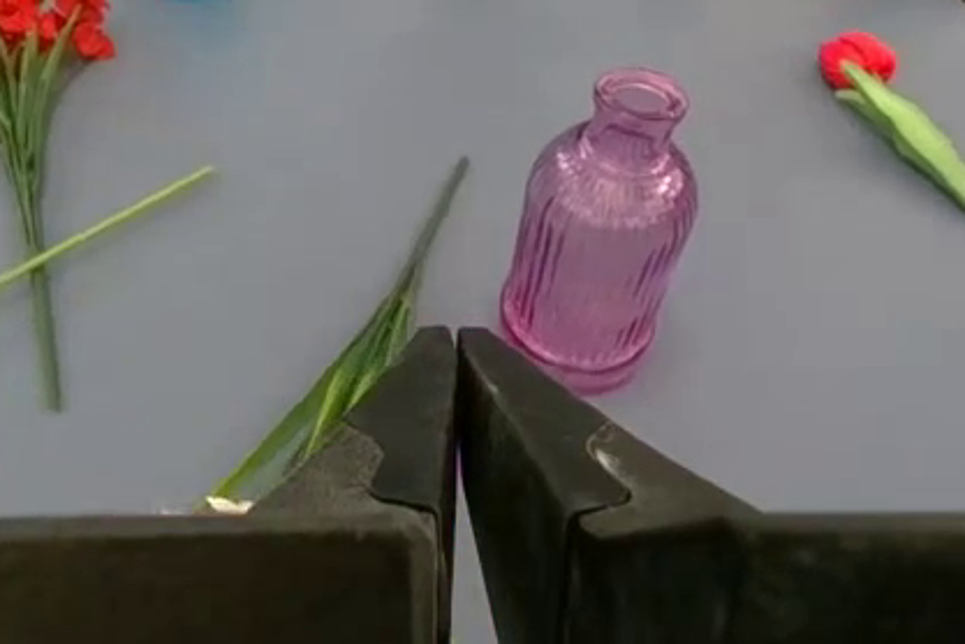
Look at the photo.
Whether the green leaf at <919, 142> is to the gripper's right. True or false?
Answer: True.
Give the distance from the end effector fingertips to the pink vase at <612, 188>. I need it in cm.
Answer: 16.6cm.
How far forward must the end effector still travel before its fingertips draw even with the green leaf at <919, 142> (cm)?
Answer: 30.5cm.
